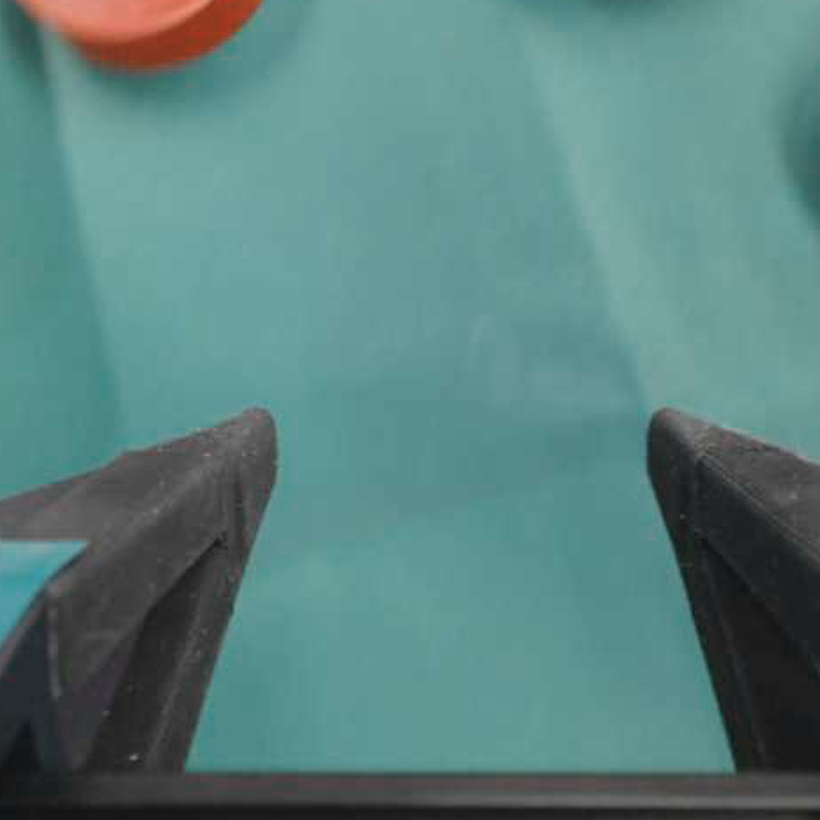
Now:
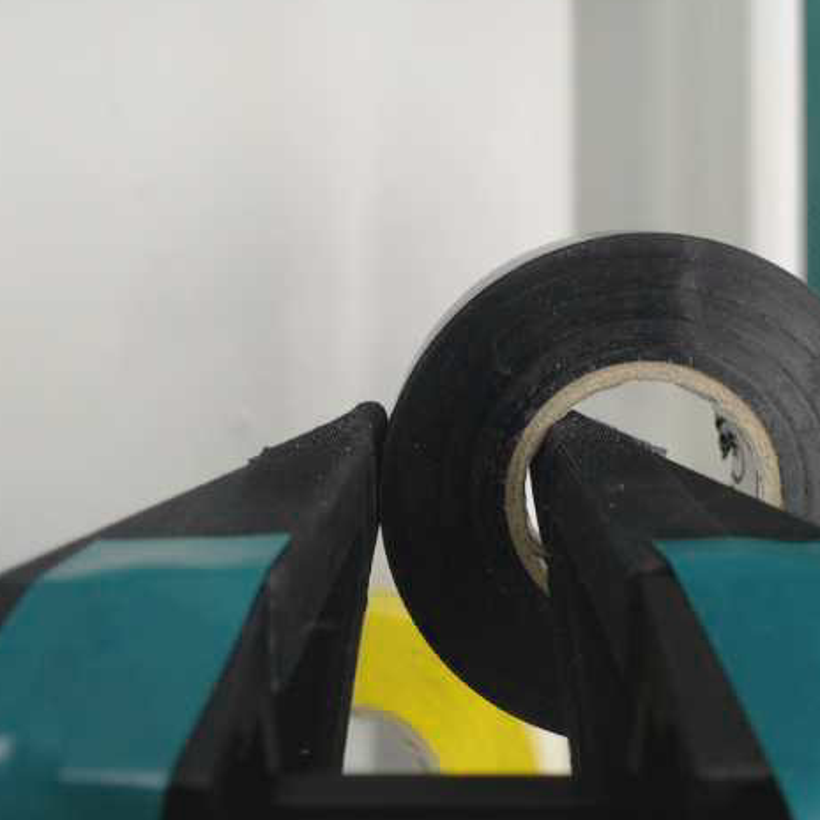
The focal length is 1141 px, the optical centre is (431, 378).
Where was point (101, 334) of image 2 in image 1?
out of view
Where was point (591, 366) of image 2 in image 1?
out of view
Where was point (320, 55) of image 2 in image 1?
out of view
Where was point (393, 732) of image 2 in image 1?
out of view
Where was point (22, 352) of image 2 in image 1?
out of view
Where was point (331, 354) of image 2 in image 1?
out of view
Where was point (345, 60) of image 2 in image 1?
out of view
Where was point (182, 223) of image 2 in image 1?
out of view
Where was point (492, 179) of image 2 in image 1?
out of view
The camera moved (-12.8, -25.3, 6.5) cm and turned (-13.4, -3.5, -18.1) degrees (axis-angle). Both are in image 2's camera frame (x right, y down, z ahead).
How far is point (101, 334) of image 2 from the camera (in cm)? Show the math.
Same point in image 1: out of view, so can't triangulate
Depth ~ 25.7 cm
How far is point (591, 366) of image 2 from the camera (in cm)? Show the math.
Same point in image 1: out of view, so can't triangulate
Depth ~ 14.6 cm
